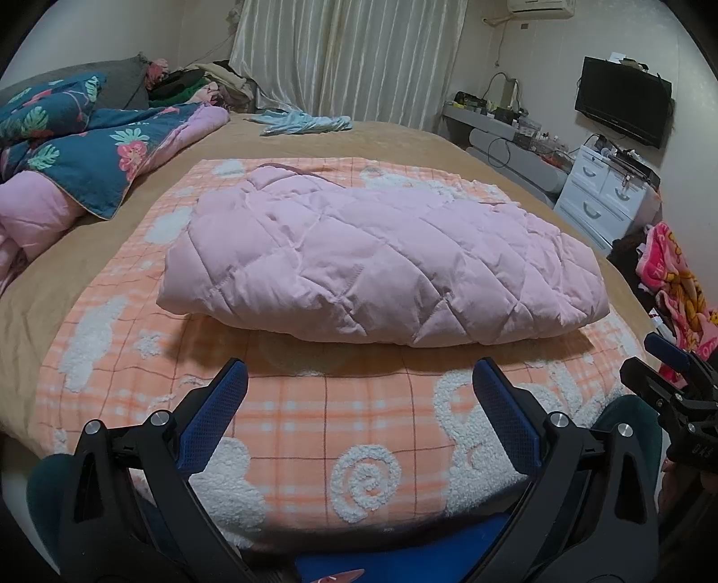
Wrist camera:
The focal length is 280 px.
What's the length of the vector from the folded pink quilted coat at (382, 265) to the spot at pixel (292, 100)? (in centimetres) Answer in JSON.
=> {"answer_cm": 278.8}
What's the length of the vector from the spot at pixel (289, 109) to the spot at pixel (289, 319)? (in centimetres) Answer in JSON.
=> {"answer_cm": 263.2}
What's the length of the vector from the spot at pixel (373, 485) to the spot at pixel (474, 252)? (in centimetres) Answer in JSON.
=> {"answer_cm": 25.5}
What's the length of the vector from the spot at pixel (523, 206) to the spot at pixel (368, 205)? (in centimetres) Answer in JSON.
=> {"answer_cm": 71.6}
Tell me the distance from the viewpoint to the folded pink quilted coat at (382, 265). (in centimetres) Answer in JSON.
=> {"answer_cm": 24.3}
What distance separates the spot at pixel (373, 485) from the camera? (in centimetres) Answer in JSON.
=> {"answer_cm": 19.6}
